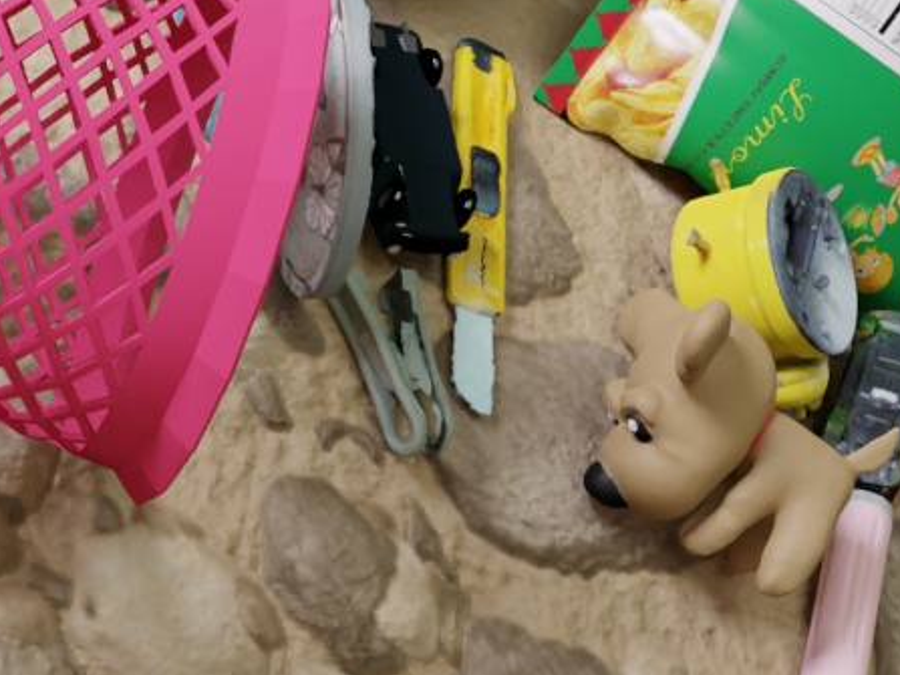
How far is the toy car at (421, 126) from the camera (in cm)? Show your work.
Opposite edges: (404, 25), (398, 253)
Actual size across the view ≈ 9.3 cm
Size in pixels = √((404 - 398)² + (253 - 25)²) = 228 px
Focal length ≈ 1850 px
Distance from the camera = focal length × actual size / size in pixels = 1850 × 9.3 / 228 = 75.5 cm
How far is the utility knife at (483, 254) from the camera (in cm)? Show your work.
Opposite edges: (483, 42), (473, 412)
Actual size across the view ≈ 15.5 cm
Size in pixels = √((483 - 473)² + (412 - 42)²) = 370 px
Distance from the camera = focal length × actual size / size in pixels = 1850 × 15.5 / 370 = 77.5 cm
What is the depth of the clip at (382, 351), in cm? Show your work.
Opposite edges: (363, 267), (409, 455)
Actual size across the view ≈ 7.4 cm
Size in pixels = √((409 - 363)² + (455 - 267)²) = 194 px
Distance from the camera = focal length × actual size / size in pixels = 1850 × 7.4 / 194 = 70.6 cm
